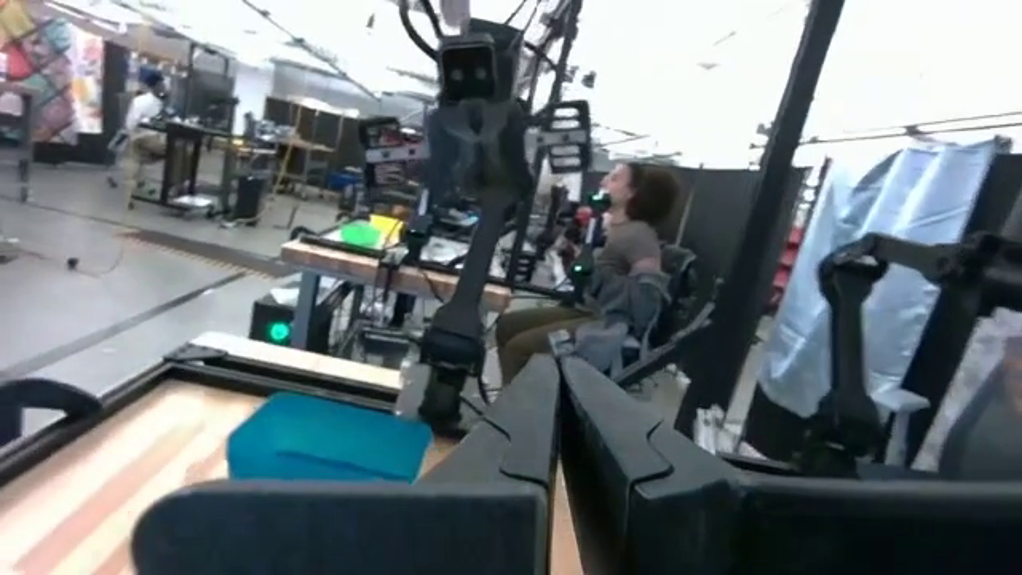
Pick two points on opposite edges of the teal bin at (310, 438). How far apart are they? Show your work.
True span: about 20.2 cm
Edge pixels: (232, 435), (430, 440)
Span in the image = sqrt((430 - 232)^2 + (440 - 435)^2) = 198 px
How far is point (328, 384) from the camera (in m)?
0.77
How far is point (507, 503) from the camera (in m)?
0.04
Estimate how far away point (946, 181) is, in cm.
208.4
